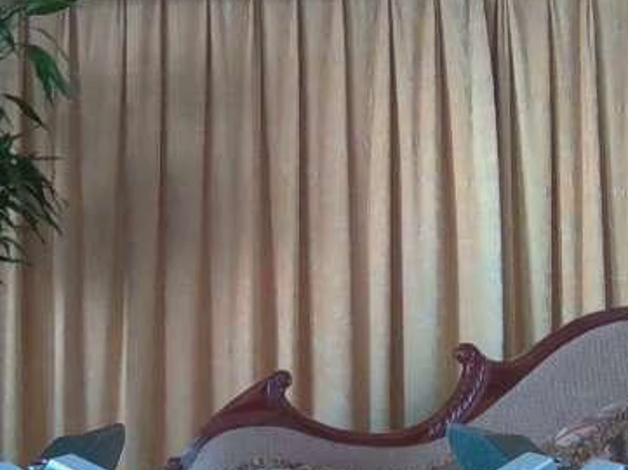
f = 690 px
**Question:** Between pixel (383, 373) and pixel (216, 448), what's closest to the camera?
**Answer:** pixel (216, 448)

**Question:** What's the distance to pixel (310, 272) from the camera position? (in cm) Just the number.
**Answer:** 260

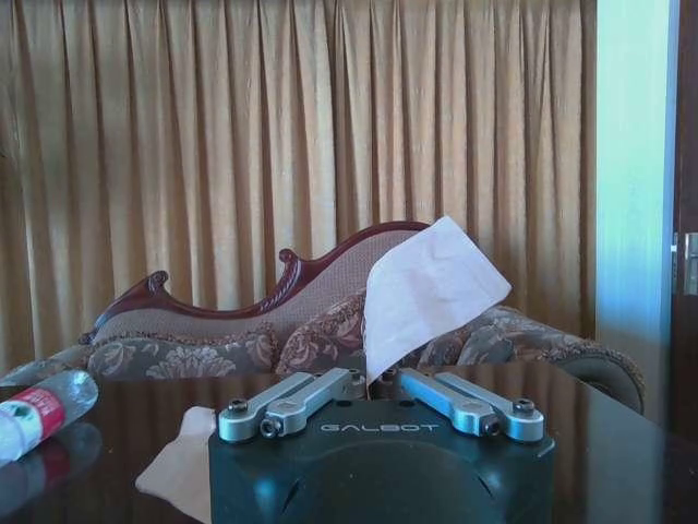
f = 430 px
**Question:** Between pixel (179, 419) and pixel (110, 253), what's closest to the camera?
**Answer:** pixel (179, 419)

**Question:** What's the distance to pixel (274, 229) from the camera position? (in cm) Just the number.
**Answer:** 240

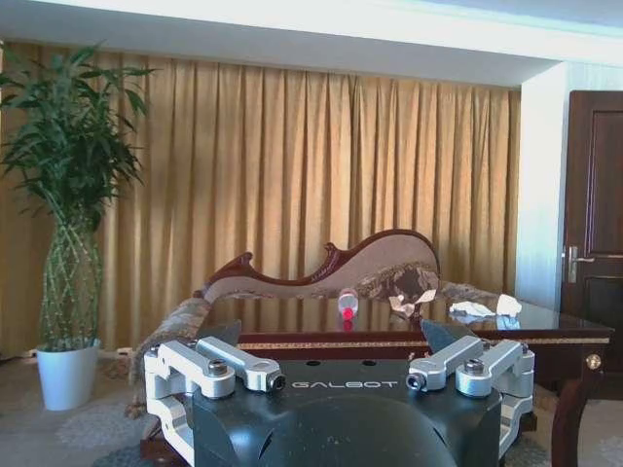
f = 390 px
**Question:** Between pixel (58, 126) and pixel (267, 162), what's closest to the camera?
**Answer:** pixel (58, 126)

**Question:** What's the distance to pixel (57, 198) from the camera position? (in cm) Just the number.
**Answer:** 219

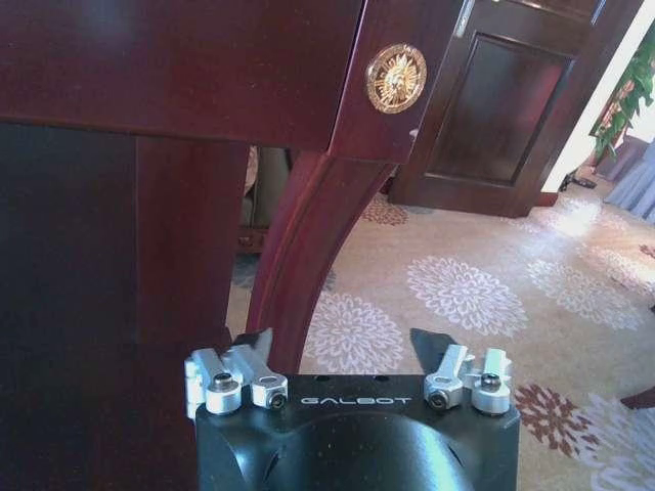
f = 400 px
**Question:** Between pixel (577, 193) and pixel (511, 256), what's closest to the camera?
**Answer:** pixel (511, 256)

**Question:** What's the distance to pixel (573, 107) from the camera position? (in cm) Just the number.
**Answer:** 191

